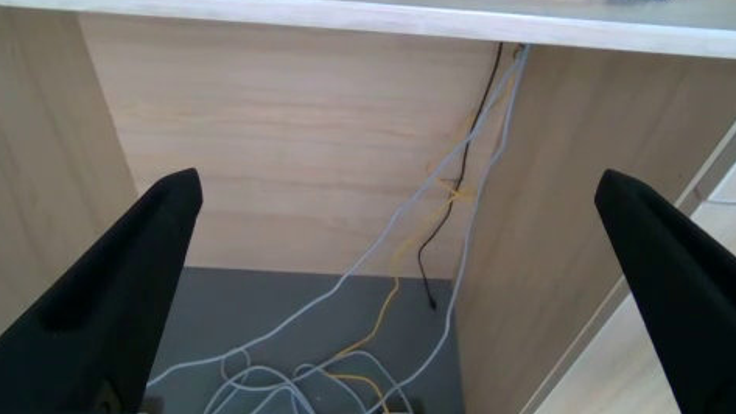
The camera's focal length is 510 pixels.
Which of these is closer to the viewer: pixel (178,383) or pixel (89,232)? pixel (89,232)
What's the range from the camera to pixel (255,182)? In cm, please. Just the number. 114.5
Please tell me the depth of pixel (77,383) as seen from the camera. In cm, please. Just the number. 7.4
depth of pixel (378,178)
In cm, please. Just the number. 112.6
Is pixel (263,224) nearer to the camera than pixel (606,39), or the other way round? pixel (606,39)
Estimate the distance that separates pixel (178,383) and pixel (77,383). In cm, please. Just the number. 121.3
